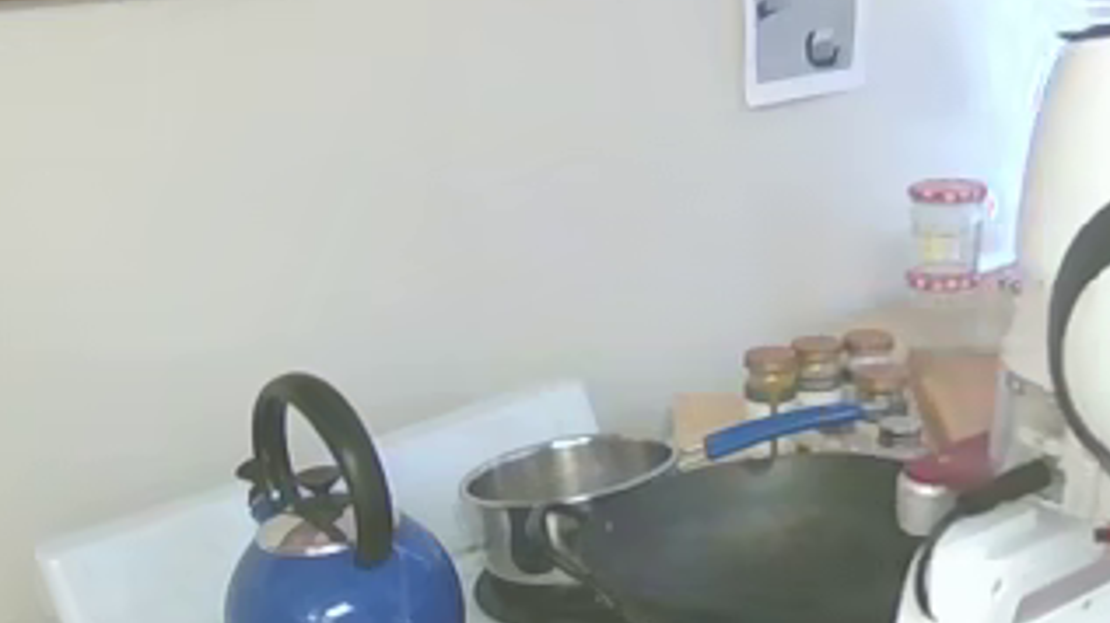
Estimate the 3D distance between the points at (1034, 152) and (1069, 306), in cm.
11.7
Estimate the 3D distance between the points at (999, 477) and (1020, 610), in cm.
5.3
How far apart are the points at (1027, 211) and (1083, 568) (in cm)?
14.2
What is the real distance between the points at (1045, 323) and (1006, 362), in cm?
2.6
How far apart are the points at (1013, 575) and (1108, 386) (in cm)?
13.2
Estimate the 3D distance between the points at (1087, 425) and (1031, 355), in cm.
11.2
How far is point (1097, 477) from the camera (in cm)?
50.9
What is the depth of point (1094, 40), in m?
0.469
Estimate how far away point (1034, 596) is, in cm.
52.7
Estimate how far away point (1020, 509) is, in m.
0.522
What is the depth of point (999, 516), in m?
0.515
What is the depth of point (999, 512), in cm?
51.5
